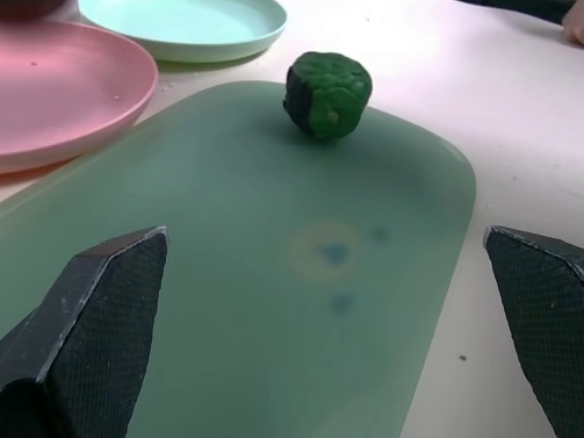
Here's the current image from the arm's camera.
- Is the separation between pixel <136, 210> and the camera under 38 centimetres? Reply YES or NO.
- YES
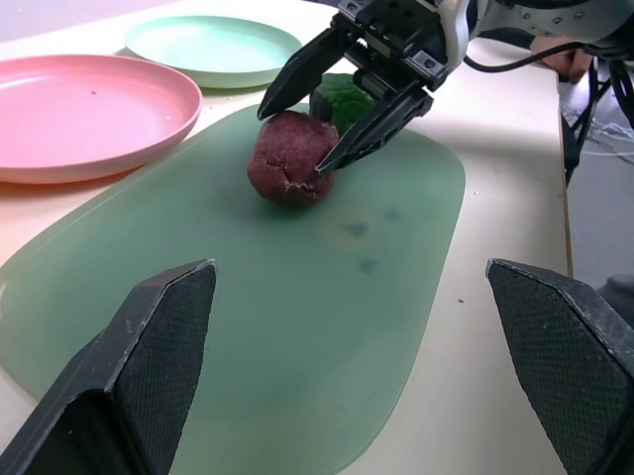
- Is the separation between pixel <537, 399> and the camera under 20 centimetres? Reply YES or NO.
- YES
